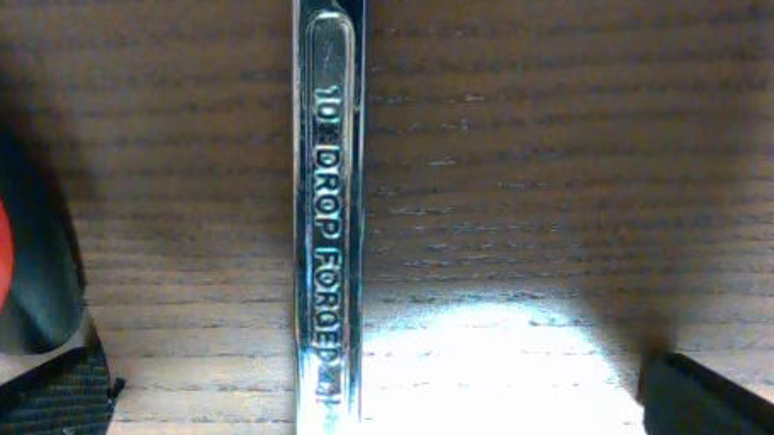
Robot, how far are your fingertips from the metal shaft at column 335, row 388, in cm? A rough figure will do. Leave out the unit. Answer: 1
